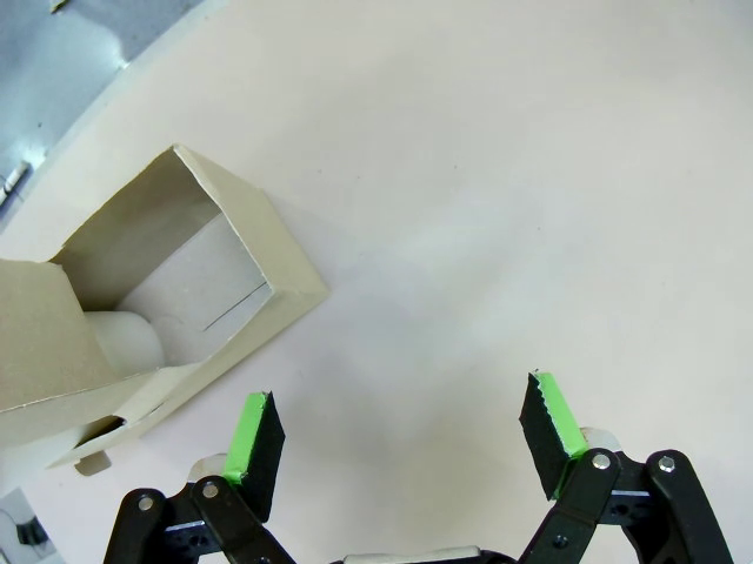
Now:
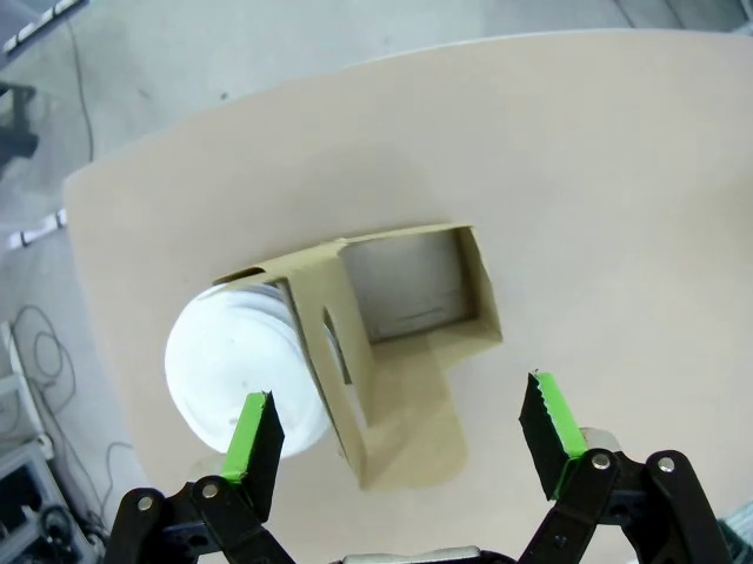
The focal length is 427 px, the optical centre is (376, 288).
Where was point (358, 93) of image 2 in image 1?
[133, 111]
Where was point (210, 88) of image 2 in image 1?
hidden
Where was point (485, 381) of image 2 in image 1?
[381, 383]
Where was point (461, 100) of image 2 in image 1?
[230, 58]
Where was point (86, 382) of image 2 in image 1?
hidden
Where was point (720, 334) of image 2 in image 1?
[730, 172]
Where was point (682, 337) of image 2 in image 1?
[675, 198]
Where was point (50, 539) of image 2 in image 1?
out of view
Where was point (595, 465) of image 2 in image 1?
on the gripper
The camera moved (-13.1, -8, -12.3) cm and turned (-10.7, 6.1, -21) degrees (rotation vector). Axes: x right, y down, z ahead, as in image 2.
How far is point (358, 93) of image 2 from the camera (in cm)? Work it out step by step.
Match in image 1: (133, 111)
Lens distortion: too large to triangulate
Estimated depth ≈ 34.8 cm
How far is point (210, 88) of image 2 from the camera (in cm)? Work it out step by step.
Match in image 1: hidden, so can't triangulate
Estimated depth ≈ 122.8 cm
